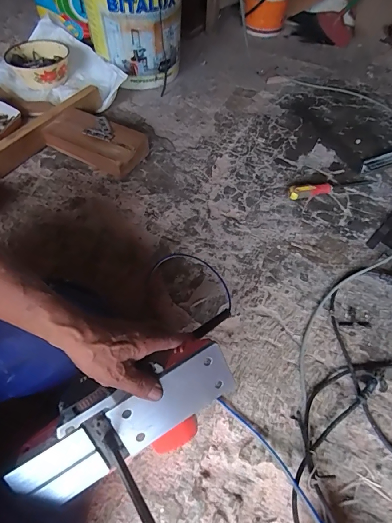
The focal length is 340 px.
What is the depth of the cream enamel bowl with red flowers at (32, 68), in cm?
106.7
